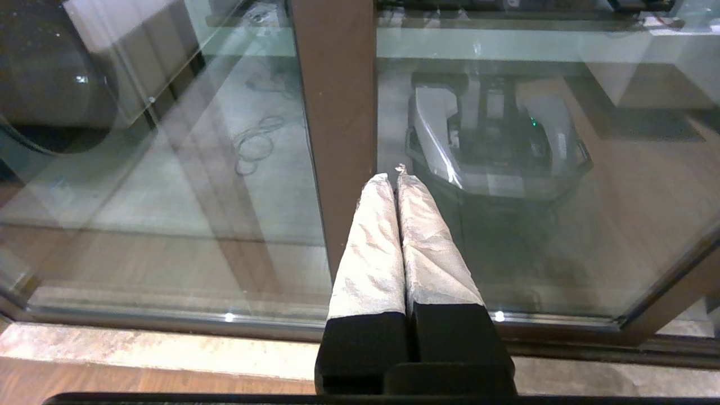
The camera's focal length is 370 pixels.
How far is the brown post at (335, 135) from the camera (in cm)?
50.3
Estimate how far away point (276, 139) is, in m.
0.57
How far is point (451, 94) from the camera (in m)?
0.50
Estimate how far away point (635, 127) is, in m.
0.51
